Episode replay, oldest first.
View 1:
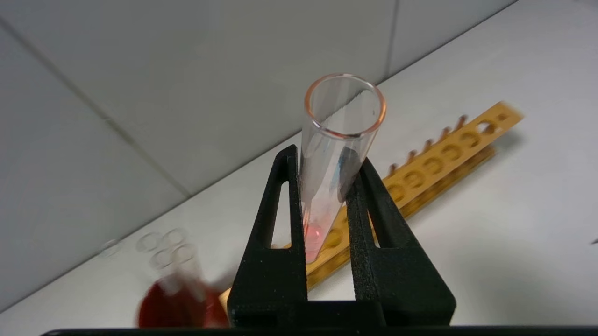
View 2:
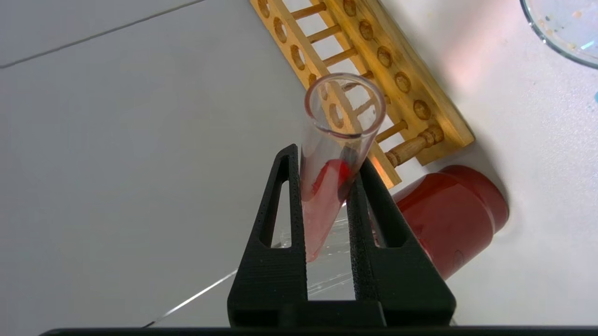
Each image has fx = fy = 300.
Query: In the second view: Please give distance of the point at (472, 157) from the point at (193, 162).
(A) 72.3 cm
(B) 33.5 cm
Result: B
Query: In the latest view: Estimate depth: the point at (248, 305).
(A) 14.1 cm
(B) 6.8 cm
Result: B
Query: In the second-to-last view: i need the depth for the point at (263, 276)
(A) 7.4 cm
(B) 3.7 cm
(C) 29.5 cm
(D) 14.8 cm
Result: A
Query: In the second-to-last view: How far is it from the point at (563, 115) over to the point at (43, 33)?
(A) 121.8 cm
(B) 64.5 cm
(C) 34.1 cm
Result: B
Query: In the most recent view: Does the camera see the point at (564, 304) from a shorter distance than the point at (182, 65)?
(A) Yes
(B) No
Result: A
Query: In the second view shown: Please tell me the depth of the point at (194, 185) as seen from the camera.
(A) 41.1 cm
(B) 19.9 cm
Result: A
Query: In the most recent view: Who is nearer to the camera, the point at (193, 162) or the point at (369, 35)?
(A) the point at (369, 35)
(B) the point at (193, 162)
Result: A
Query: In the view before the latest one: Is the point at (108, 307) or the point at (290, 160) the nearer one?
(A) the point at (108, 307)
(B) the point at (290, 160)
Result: B
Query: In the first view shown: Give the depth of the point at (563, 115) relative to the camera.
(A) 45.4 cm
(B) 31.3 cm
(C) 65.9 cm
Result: A
